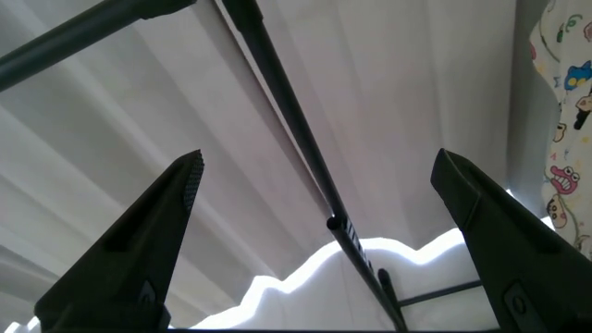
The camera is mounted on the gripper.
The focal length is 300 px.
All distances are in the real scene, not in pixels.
[INFO] the spot at pixel (409, 244) distance from the spot at pixel (412, 250): 21 mm.
[INFO] depth at the spot at pixel (412, 250): 1096 mm.
[INFO] the spot at pixel (466, 289) depth value: 971 mm.
